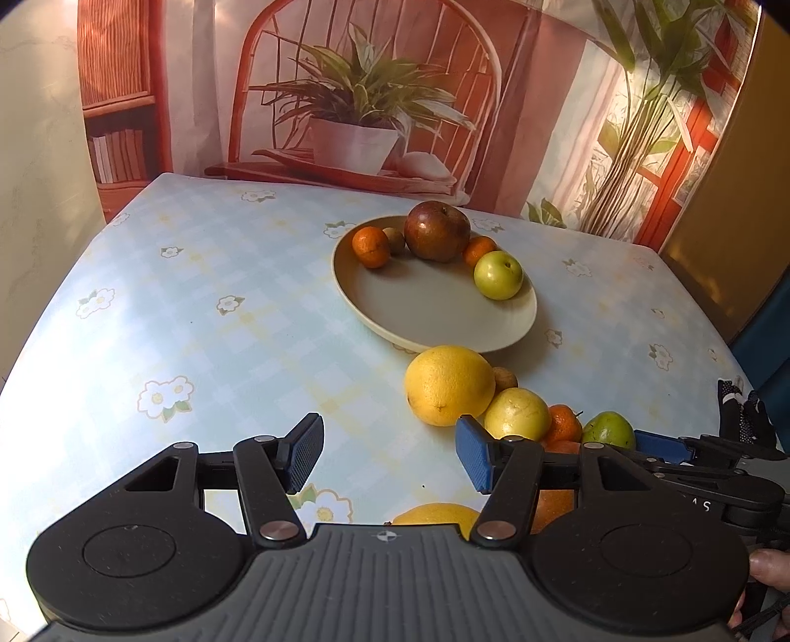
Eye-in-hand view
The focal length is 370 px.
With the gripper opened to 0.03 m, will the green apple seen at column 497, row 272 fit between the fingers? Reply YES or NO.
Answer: NO.
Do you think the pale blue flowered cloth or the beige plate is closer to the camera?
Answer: The pale blue flowered cloth.
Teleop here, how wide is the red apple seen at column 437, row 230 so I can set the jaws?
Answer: ~0.066 m.
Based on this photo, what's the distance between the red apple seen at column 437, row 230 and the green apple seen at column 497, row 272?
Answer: ~0.070 m.
